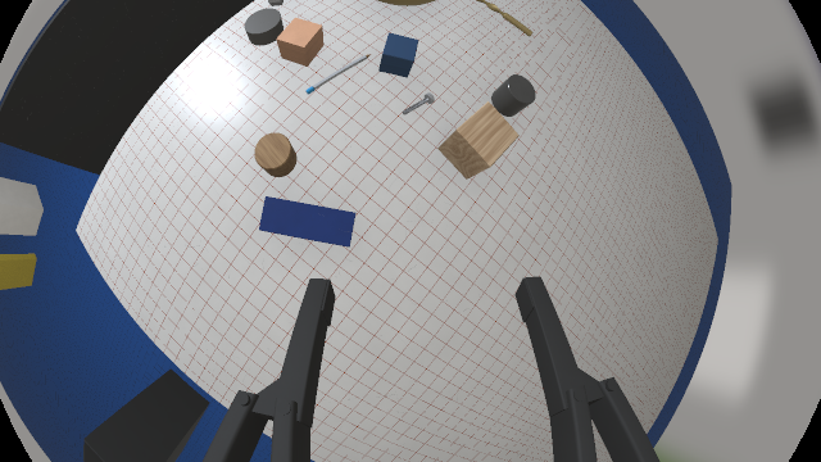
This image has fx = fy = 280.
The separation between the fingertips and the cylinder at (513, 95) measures 30.4 cm.
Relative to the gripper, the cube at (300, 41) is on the left.
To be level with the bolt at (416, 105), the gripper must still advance 27.0 cm.
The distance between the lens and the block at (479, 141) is 27.2 cm.
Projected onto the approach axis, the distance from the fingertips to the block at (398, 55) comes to 28.1 cm.
